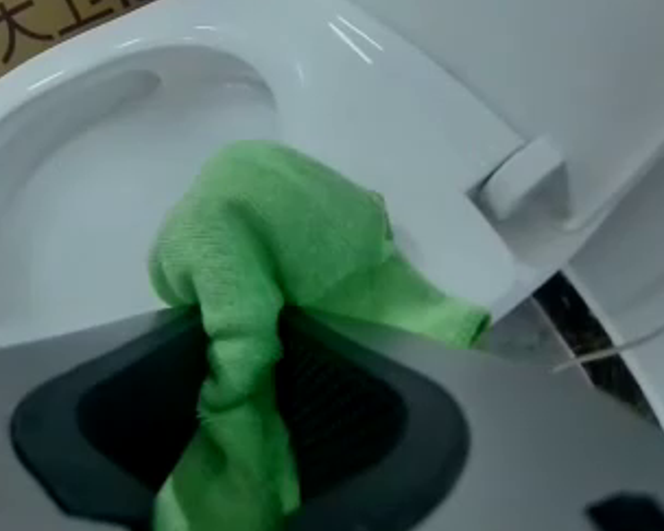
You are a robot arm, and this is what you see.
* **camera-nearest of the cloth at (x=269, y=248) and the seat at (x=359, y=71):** the cloth
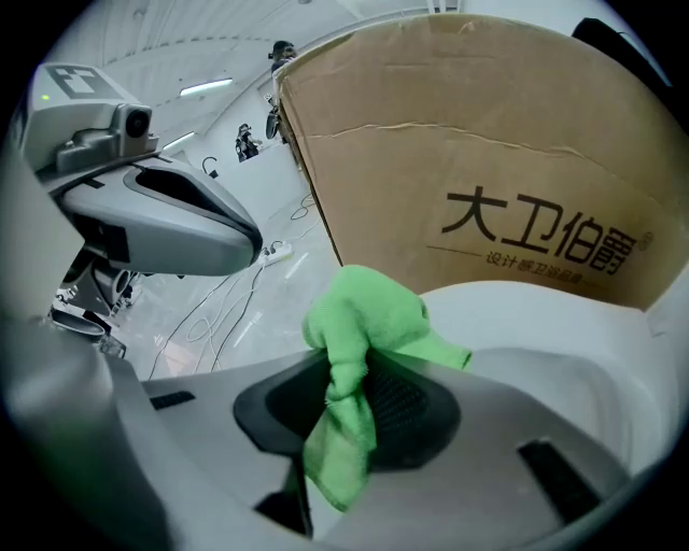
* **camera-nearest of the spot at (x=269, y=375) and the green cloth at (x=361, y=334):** the spot at (x=269, y=375)
